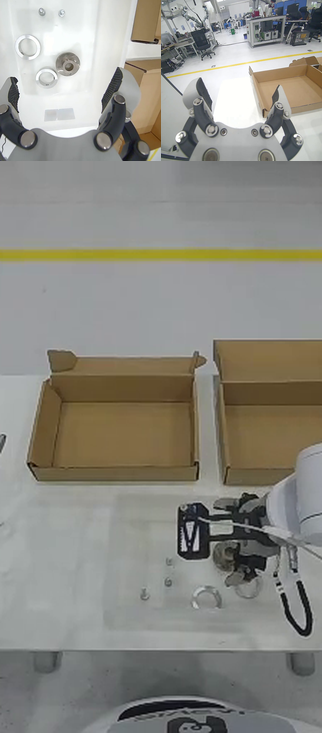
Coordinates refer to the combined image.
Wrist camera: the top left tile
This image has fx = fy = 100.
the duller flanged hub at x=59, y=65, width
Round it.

Around 0.06 meters.

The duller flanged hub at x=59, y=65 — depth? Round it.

Around 0.22 meters.

